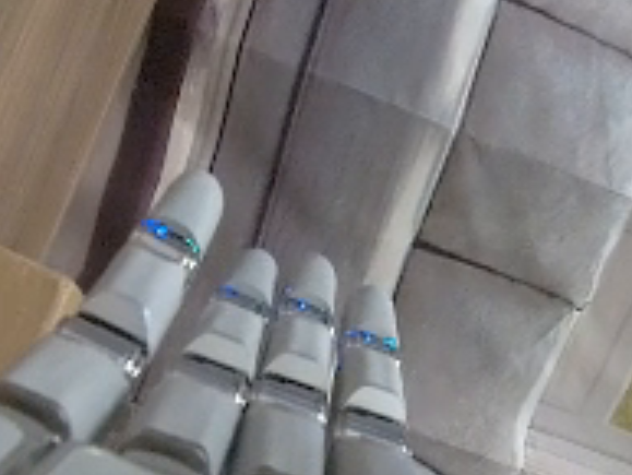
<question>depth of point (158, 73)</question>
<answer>58.7cm</answer>
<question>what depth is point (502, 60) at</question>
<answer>56.3cm</answer>
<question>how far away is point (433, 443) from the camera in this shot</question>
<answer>59.6cm</answer>
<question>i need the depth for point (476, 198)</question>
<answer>57.7cm</answer>
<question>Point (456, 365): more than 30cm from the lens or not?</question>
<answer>yes</answer>
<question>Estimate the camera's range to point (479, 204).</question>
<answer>57.9cm</answer>
